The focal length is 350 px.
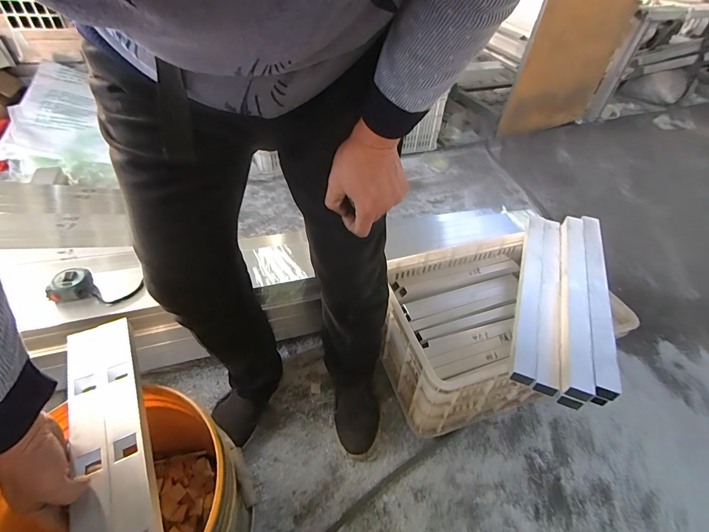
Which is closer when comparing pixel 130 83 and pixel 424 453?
pixel 130 83

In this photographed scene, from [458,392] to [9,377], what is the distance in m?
0.649

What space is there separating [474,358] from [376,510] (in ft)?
1.228

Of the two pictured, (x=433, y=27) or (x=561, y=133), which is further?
(x=561, y=133)

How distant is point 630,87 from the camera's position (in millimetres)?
2174

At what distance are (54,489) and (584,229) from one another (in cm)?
107.3

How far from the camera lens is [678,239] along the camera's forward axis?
53.10 inches

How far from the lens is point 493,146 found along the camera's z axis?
5.906ft

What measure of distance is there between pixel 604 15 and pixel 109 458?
214.3cm

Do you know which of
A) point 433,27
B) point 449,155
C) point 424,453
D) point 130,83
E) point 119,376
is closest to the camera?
point 433,27

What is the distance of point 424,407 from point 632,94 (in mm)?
2508

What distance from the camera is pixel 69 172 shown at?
56.09 inches

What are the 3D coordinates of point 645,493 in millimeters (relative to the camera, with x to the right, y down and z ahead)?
(634, 495, 769)

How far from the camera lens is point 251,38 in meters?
0.251

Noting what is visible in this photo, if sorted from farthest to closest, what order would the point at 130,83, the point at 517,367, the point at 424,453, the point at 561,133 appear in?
the point at 561,133 > the point at 424,453 > the point at 517,367 > the point at 130,83

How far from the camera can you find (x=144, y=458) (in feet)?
1.429

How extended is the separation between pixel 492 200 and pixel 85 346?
4.609 ft

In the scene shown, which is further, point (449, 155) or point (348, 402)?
point (449, 155)

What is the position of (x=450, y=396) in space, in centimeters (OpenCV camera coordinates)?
(18.9, 25.7, 69.2)

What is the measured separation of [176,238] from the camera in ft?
1.615

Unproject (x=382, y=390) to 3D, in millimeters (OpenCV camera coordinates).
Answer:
(73, 322, 913)

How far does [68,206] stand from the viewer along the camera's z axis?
152.1cm

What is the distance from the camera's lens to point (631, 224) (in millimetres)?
1385
